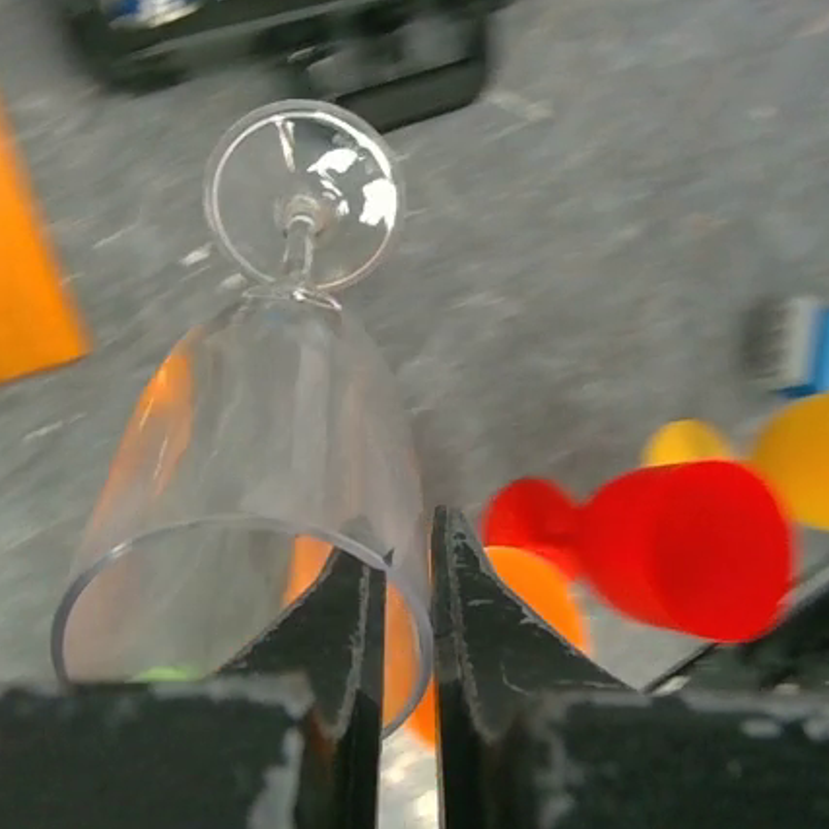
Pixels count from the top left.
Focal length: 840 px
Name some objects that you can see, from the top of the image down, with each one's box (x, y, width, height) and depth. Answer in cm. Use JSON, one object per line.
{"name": "yellow plastic cup", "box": [641, 419, 93, 49], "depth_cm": 57.4}
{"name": "red plastic cup", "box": [575, 460, 219, 183], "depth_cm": 38.9}
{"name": "red plastic cup", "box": [481, 478, 101, 102], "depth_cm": 51.2}

